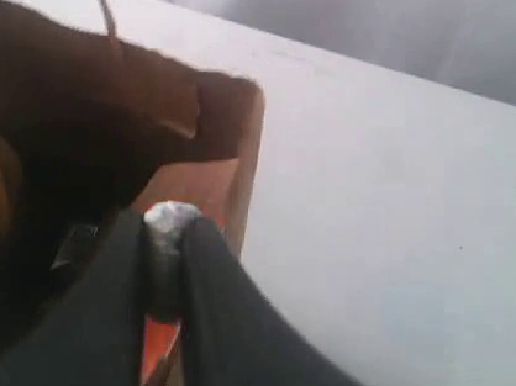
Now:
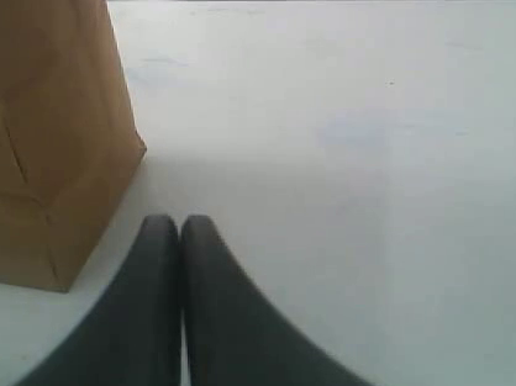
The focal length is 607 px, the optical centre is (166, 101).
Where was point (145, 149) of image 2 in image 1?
hidden
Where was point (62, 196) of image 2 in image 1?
out of view
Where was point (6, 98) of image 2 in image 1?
out of view
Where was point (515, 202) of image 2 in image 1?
out of view
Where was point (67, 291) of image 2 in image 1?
out of view
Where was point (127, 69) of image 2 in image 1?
hidden
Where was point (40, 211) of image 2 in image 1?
out of view
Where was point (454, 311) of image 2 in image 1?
out of view
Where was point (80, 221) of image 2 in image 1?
out of view
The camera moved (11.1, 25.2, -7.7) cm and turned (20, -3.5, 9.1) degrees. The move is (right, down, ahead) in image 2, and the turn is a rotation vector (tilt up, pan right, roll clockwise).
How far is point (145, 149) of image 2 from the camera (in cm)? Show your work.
In image 1: hidden, so can't triangulate
Estimated depth ≈ 45.5 cm
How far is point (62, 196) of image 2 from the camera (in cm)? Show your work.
In image 1: out of view, so can't triangulate
Estimated depth ≈ 34.0 cm
